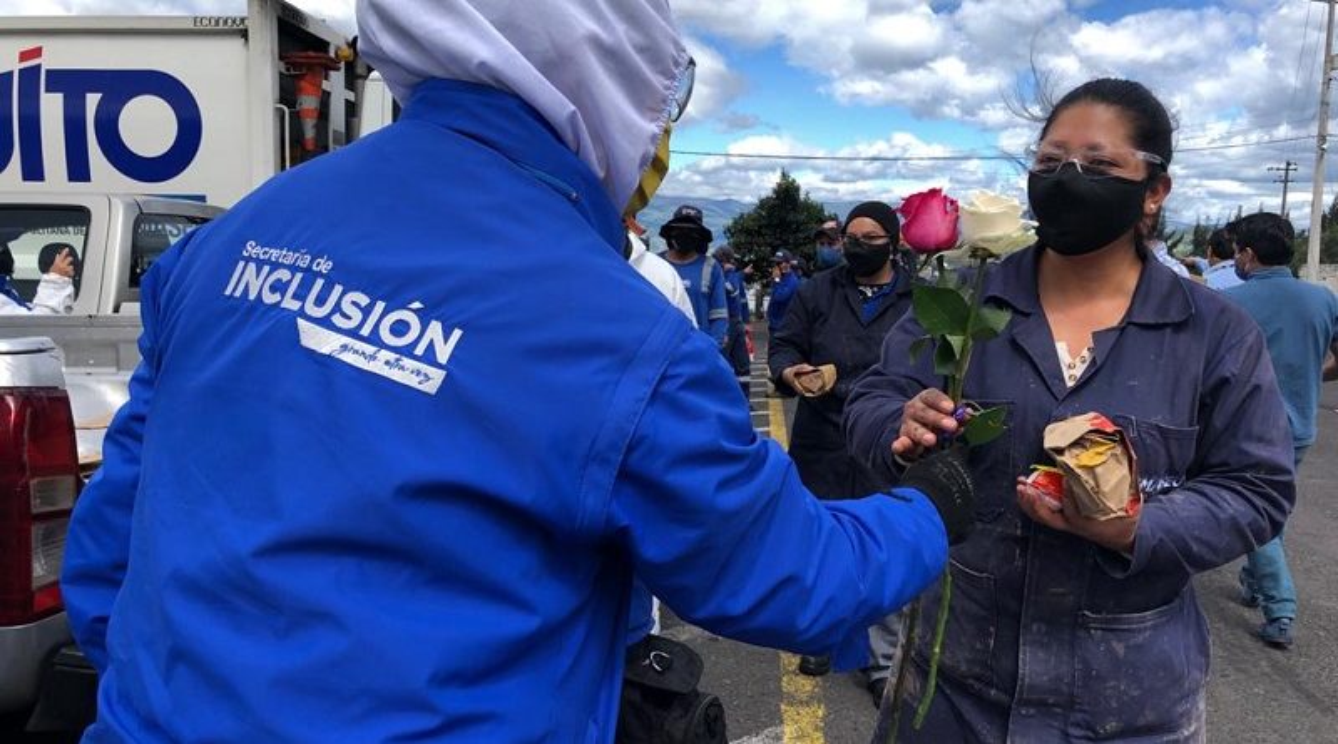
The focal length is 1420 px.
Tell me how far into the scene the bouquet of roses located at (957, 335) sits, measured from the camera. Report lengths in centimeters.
It's 180.8 centimeters away.
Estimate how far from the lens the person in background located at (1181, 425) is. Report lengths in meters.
Close to 1.811 meters.
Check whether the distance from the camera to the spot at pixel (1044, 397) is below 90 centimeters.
No
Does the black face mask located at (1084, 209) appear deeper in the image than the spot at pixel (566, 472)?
Yes
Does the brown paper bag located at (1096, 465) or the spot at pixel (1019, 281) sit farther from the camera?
The spot at pixel (1019, 281), I'd say.
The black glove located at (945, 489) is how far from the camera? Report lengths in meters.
I'd estimate 1.655 meters.
